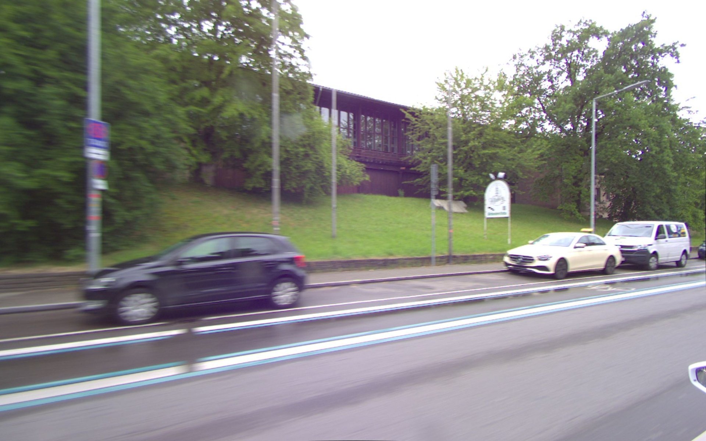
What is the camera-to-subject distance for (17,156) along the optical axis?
802 cm

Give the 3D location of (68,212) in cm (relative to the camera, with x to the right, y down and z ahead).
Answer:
(-776, -26, 977)

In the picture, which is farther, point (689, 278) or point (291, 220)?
point (291, 220)

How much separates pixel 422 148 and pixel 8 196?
91.3 feet

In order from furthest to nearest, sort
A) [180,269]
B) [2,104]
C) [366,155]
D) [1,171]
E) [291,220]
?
[366,155]
[291,220]
[2,104]
[1,171]
[180,269]

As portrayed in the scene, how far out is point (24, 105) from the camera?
27.2 feet

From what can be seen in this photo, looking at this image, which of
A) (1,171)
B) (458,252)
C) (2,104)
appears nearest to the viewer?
(1,171)

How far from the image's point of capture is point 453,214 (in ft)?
85.6

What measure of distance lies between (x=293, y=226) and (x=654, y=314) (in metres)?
13.1

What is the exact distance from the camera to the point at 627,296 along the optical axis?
26.6ft

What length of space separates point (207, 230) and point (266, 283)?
7853mm

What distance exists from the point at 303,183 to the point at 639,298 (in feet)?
53.4

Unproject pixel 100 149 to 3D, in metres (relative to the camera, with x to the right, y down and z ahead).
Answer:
(-5.96, -1.65, 8.46)

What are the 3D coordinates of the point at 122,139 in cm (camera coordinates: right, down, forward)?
(-582, -199, 902)

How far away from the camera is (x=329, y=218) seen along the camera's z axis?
1902 centimetres

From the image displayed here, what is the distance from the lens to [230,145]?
21.7 m

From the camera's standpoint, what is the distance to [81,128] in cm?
874

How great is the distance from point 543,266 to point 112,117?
44.2ft

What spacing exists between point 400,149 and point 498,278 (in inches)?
1313

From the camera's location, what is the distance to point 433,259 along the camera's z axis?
45.6 feet

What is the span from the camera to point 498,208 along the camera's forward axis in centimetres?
1907

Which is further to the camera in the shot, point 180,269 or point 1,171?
point 1,171

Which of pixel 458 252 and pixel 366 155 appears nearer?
pixel 458 252
